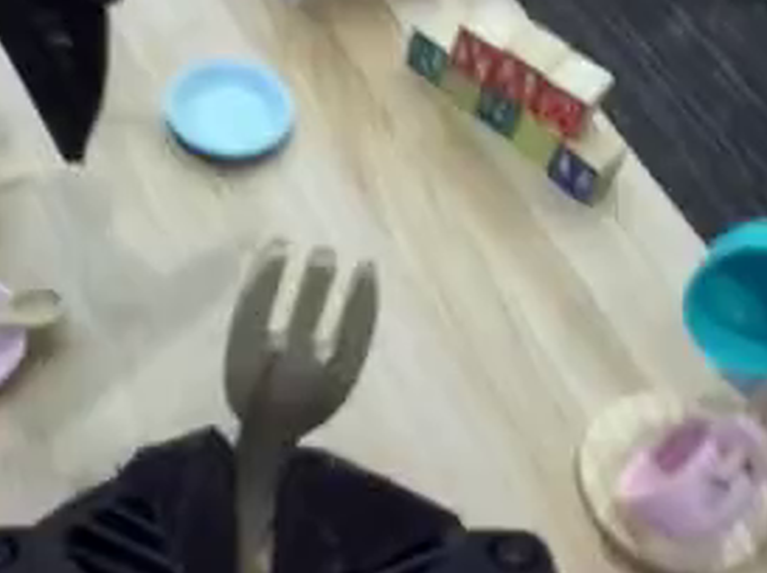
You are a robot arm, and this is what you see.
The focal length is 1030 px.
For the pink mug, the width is 2 inches.
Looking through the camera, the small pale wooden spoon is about 22 inches away.
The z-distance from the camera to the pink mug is 18 inches.
